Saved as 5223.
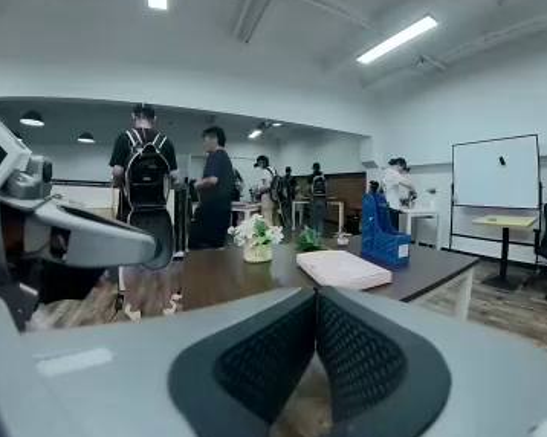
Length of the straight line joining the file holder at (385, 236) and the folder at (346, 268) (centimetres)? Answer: 31 cm
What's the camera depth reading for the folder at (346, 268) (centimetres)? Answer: 79 cm
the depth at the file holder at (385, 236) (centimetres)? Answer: 96 cm
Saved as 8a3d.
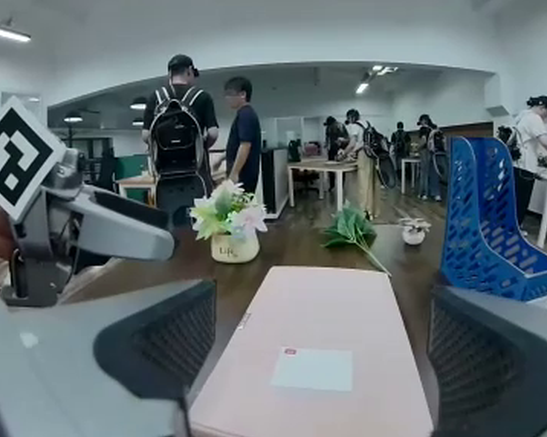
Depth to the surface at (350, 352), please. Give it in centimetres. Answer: 26 cm
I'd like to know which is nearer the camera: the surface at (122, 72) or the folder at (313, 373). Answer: The folder at (313, 373)
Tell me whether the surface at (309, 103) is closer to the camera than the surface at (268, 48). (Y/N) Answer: N
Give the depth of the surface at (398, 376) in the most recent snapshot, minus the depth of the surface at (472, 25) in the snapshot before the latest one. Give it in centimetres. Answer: -134 cm
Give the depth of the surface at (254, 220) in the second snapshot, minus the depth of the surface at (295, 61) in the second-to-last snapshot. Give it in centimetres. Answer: -276 cm
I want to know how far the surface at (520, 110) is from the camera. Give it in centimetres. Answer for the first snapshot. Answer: 159 cm
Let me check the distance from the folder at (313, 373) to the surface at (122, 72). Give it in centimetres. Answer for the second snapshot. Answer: 432 cm
